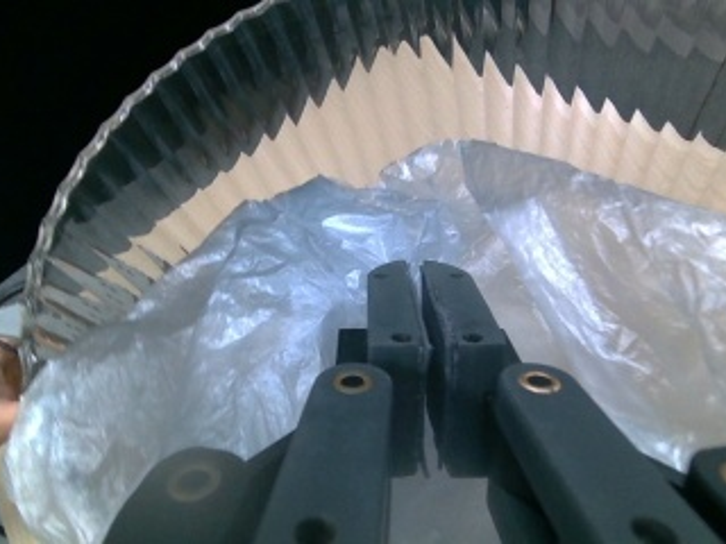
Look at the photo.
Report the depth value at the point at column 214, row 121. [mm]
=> 198mm
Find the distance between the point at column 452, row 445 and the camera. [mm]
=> 79mm
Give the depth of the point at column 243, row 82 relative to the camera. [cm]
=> 20.0cm
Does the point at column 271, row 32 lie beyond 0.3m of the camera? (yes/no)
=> no
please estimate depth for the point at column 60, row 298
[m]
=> 0.151m
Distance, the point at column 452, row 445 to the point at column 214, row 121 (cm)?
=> 16.6cm
